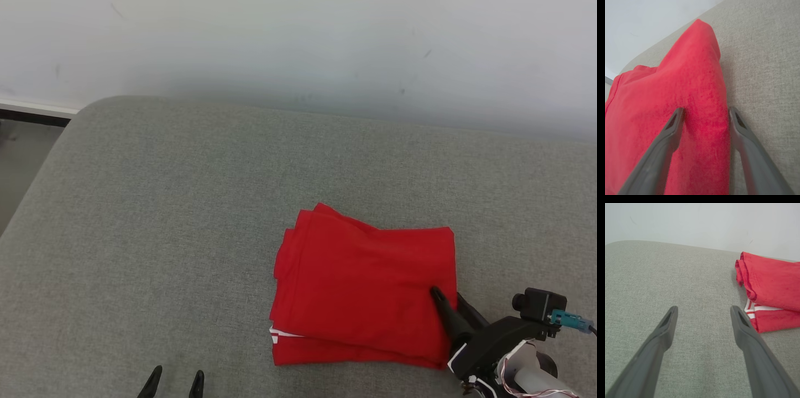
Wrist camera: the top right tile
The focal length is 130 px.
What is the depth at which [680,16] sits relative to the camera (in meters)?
0.519

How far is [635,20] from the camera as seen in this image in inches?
22.40

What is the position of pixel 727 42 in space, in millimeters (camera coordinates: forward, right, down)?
(195, 36, -78)

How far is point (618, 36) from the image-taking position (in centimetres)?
67.0

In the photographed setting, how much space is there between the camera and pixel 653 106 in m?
0.147

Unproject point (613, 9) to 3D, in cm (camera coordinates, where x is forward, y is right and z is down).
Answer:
(54.4, -34.0, -33.8)

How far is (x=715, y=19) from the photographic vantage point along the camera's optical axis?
25.1cm

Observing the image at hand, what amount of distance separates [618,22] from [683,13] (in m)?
0.303

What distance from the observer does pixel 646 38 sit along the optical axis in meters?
0.648

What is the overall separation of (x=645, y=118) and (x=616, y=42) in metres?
0.732

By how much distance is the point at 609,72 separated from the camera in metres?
0.963

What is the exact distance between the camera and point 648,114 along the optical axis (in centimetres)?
14.9

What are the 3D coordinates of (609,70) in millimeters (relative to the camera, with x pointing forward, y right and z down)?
(952, -628, -185)

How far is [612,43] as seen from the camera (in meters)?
0.714
